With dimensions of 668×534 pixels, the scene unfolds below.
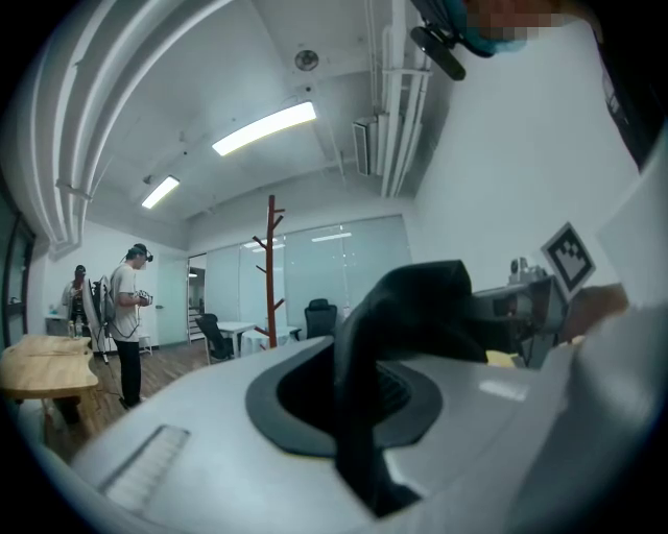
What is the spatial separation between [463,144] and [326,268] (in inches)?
99.13

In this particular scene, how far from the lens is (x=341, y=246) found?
108.17 inches

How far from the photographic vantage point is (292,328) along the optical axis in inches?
94.88

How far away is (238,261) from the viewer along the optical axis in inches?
122.19

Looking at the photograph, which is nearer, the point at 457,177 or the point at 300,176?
the point at 457,177

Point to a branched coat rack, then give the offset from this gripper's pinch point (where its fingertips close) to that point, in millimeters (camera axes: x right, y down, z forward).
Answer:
[270,273], offset (-316, -8, 605)

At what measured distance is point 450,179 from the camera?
57.87 inches

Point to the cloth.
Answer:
(388, 344)

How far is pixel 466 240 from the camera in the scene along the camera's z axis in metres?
1.411

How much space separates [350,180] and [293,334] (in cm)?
294.5

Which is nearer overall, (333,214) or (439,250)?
(439,250)

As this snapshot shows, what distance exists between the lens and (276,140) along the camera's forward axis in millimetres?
1963

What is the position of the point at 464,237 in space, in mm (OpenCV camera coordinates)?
(1409, -294, 1427)

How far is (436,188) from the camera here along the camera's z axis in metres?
1.825

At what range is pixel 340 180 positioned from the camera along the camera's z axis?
2993mm

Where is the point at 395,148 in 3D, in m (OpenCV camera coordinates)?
(0.768, -1.502, 1.705)

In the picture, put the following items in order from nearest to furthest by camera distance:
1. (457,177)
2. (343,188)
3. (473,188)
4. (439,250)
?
1. (473,188)
2. (457,177)
3. (439,250)
4. (343,188)

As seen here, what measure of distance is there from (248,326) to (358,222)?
8.776ft

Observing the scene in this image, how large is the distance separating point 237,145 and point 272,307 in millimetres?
1908
